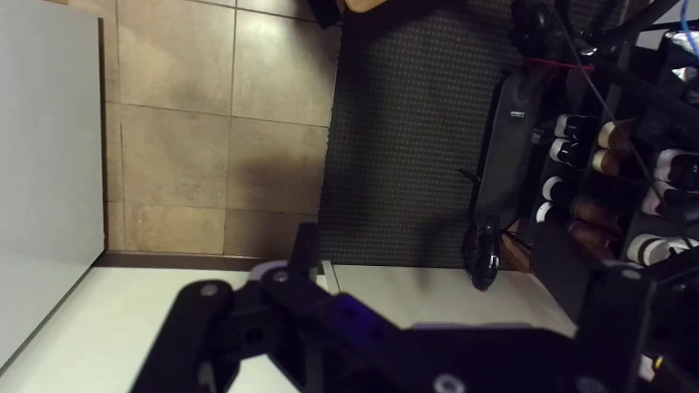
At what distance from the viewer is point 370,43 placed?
1.394 m

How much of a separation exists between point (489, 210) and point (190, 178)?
114.7cm

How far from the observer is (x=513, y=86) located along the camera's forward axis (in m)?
1.487

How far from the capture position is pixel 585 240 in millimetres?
1242

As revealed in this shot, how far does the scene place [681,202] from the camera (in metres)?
1.012

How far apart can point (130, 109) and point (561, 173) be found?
4.992 ft

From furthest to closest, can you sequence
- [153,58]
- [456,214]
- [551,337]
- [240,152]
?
[456,214] → [240,152] → [153,58] → [551,337]

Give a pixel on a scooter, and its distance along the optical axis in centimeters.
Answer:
(508, 147), 155.4 centimeters

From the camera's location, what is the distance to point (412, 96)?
1.490m

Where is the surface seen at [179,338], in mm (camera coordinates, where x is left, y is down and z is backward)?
(39, 32, -90)

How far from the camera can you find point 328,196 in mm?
1555

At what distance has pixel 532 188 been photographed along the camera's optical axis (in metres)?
1.577

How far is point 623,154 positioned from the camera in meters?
1.219

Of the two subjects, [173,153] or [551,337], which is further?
[173,153]

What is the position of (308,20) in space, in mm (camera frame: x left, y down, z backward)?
(145, -587, -1330)

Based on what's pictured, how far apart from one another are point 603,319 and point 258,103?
4.577 feet

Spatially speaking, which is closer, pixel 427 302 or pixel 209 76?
pixel 209 76
